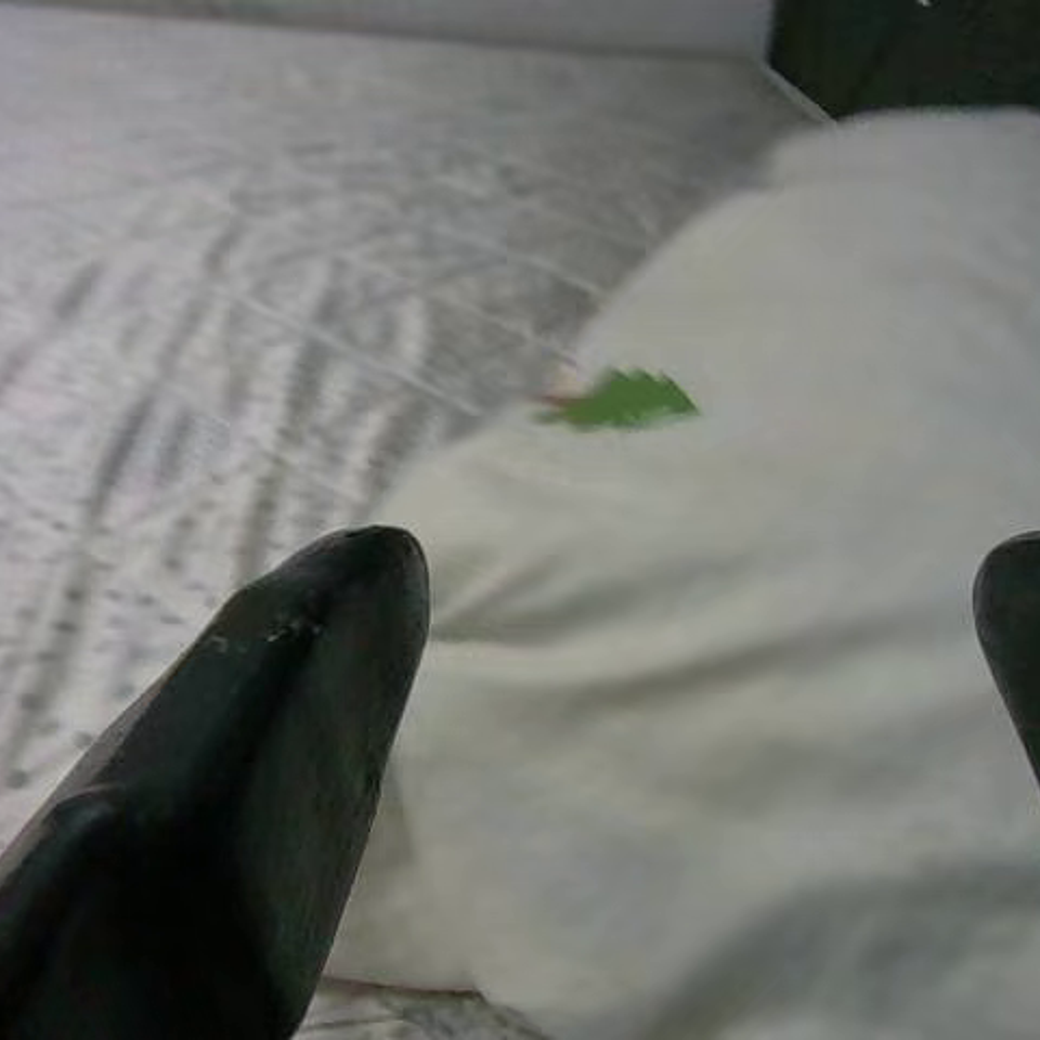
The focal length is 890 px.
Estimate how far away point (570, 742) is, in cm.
22.4
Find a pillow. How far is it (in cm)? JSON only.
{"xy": [863, 653], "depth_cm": 20.9}
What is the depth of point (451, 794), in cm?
23.5
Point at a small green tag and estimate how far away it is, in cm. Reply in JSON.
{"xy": [627, 399], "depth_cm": 27.4}
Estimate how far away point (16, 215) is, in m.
0.63
